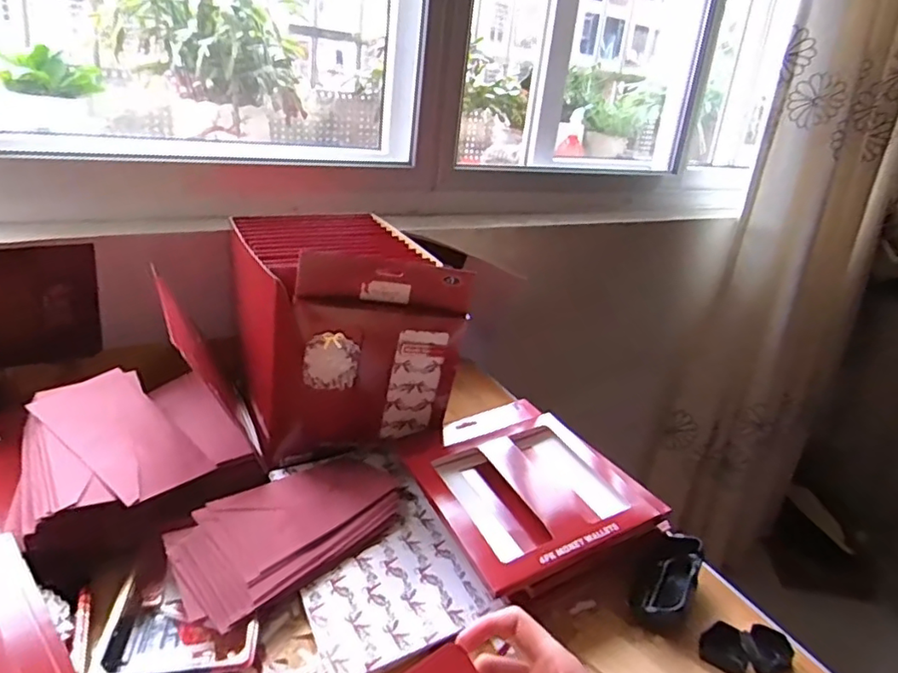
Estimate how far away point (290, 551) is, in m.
0.549
